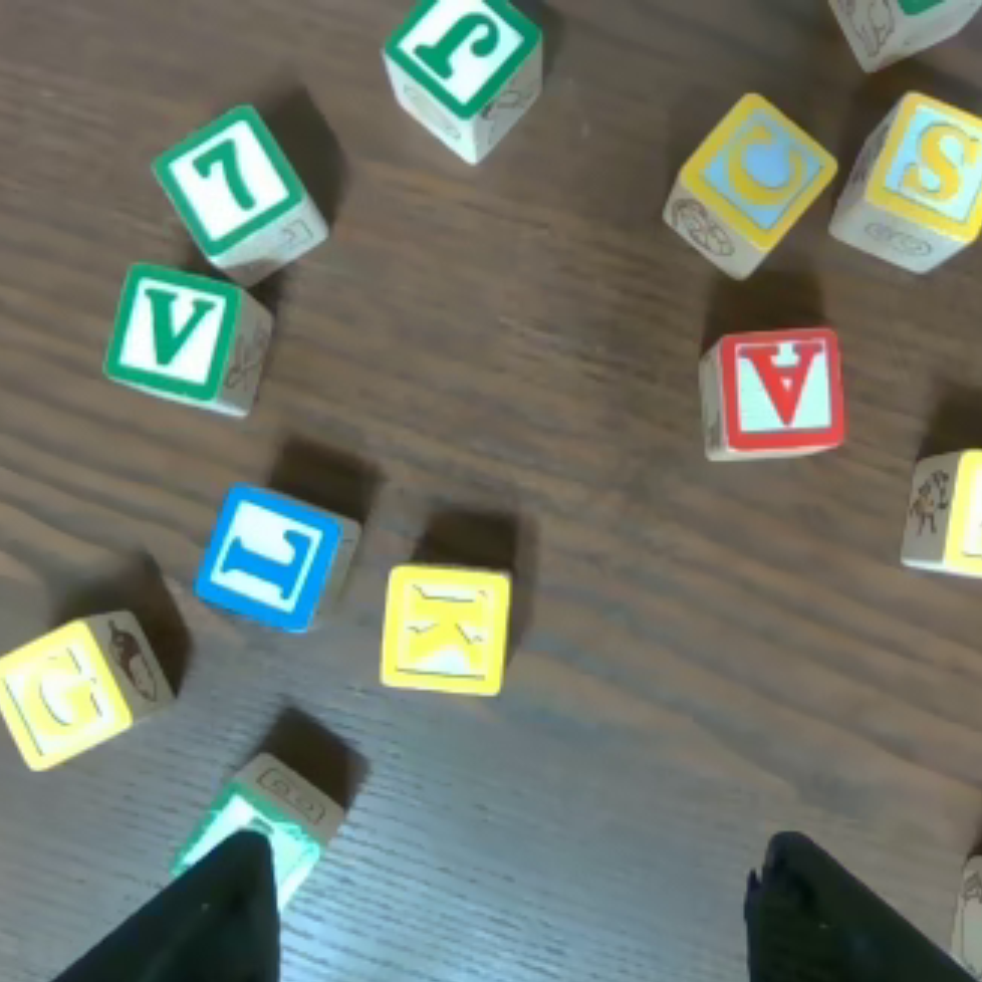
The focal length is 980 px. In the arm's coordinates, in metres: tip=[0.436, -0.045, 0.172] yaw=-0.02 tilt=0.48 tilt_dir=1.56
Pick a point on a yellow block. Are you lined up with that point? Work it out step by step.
Yellow block: pixel (444, 649)
Spot straight below the gripper: (504, 692)
Gap right in the image ~ -0.015 m
Gap up in the image ~ 0.011 m
Image right, in the arm's axes = (cos(yaw), sin(yaw)) = (cos(-0.02), sin(-0.02)) = (1.000, -0.020)
Image up, in the arm's axes = (-sin(yaw), cos(yaw)) = (0.020, 1.000)
Move = gap right * image right + gap up * image up = -0.015 * (1.000, -0.020) + 0.011 * (0.020, 1.000) = (-0.015, 0.011) m
Goal = tip + move = (0.436, -0.045) + (-0.015, 0.011) = (0.421, -0.034) m
Length of the move = sqrt((-0.015)**2 + 0.011**2) = 0.019 m
Lined up (within 0.02 m)? 0.019 < 0.02, so yes
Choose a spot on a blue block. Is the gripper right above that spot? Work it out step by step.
Blue block: pixel (275, 537)
Spot straight below the gripper: (504, 692)
Gap right in the image ~ -0.058 m
Gap up in the image ~ 0.038 m
Image right, in the arm's axes = (cos(yaw), sin(yaw)) = (cos(-0.02), sin(-0.02)) = (1.000, -0.020)
Image up, in the arm's axes = (-sin(yaw), cos(yaw)) = (0.020, 1.000)
Move = gap right * image right + gap up * image up = -0.058 * (1.000, -0.020) + 0.038 * (0.020, 1.000) = (-0.057, 0.039) m
Goal = tip + move = (0.436, -0.045) + (-0.057, 0.039) = (0.379, -0.006) m
Length of the move = sqrt((-0.057)**2 + 0.039**2) = 0.069 m
Lined up (within 0.02 m)? 0.069 >= 0.02, so no
